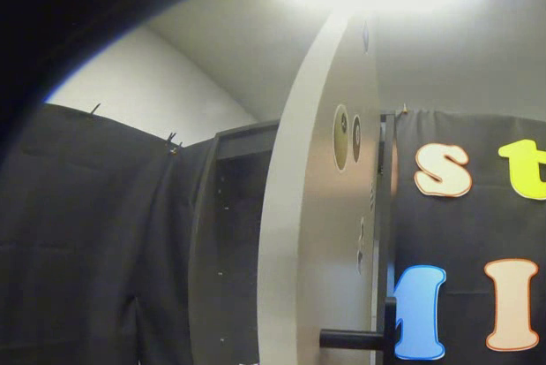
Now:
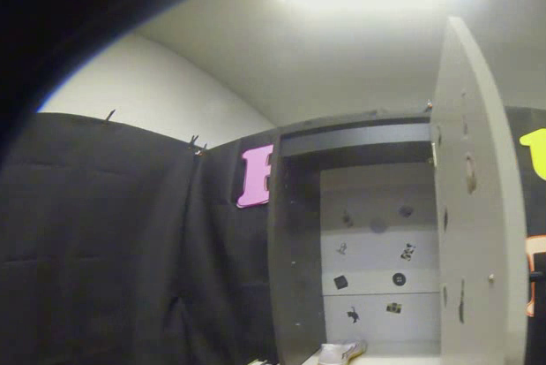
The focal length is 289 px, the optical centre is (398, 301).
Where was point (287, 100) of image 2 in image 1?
[281, 101]
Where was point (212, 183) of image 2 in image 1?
[179, 183]
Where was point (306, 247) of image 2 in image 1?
[242, 257]
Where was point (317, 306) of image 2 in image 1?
[249, 320]
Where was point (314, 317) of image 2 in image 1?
[245, 332]
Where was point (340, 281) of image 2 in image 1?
hidden
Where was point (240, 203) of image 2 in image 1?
hidden
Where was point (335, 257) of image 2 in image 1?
[277, 269]
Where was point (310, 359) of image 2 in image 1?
out of view
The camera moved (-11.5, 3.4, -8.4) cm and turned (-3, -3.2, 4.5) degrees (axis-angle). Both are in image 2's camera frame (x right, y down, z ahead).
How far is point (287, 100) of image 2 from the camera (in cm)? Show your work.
Match in image 1: (281, 101)
Lens distortion: too large to triangulate
Depth: about 193.3 cm
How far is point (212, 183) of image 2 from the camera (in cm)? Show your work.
Match in image 1: (179, 183)
Lens distortion: too large to triangulate
Depth: about 100.6 cm
